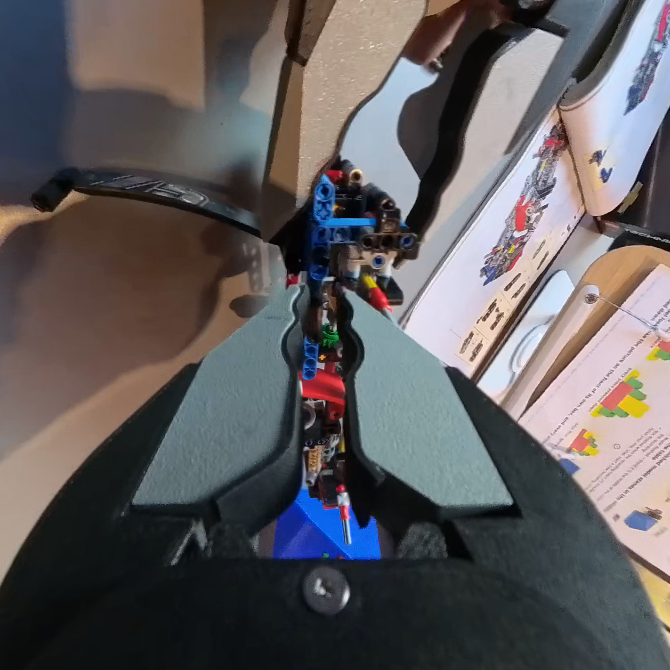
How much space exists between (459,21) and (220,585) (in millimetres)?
195

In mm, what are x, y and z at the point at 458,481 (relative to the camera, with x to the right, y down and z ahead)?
(22, 26, 69)

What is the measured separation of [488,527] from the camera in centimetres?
6.3

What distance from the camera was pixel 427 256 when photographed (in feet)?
1.132

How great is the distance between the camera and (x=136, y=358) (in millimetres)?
223

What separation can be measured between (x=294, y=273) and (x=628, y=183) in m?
0.478

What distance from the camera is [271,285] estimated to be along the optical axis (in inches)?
10.09

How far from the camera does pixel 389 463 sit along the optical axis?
71 mm

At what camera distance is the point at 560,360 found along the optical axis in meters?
0.463

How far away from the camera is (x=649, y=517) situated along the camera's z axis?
1.525 feet

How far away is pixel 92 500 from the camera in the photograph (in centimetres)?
6.3

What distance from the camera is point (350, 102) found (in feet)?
0.395

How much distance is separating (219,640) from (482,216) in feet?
1.238

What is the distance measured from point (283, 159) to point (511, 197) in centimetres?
30.9

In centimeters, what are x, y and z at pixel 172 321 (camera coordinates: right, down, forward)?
(-9.8, -0.9, 22.5)

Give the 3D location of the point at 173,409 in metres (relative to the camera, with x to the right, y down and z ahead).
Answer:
(-0.035, 0.016, 0.082)

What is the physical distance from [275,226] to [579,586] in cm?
13.5

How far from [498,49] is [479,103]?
1.6 cm
